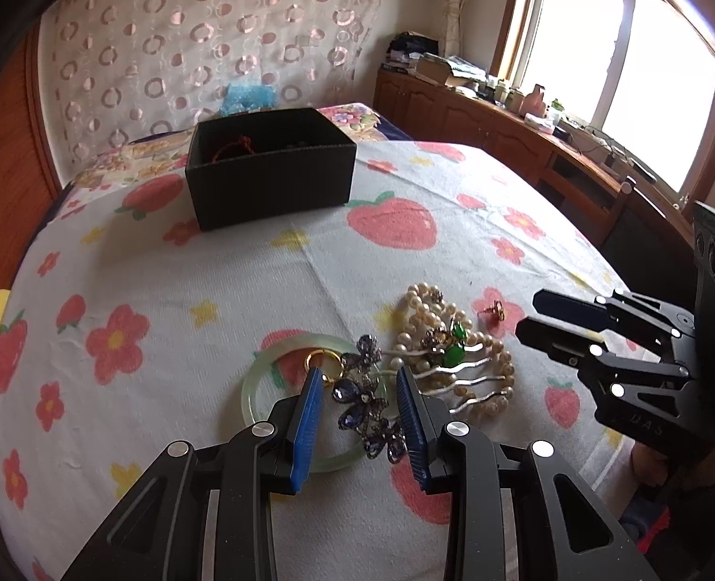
If you stretched a string from the point at (174, 90) straight to the point at (225, 340), how long would it be?
2034 mm

Estimate the real-world distance between the point at (226, 312) and the point at (468, 341).
144 mm

Work out how far the point at (226, 312) is from the camera's viewpoint.
157 mm

Distance to the point at (235, 248) exceeds distance to the point at (468, 341) by how much?
32 mm

Where along the depth axis is the point at (250, 383), counting from the camera?
132 mm

Roughly how far is the point at (574, 142) from the point at (250, 383) in the actual scene?
1732 mm

quick q: the point at (174, 90) under 510 mm from the cam? Write 1 for yes and 0 for no.
0

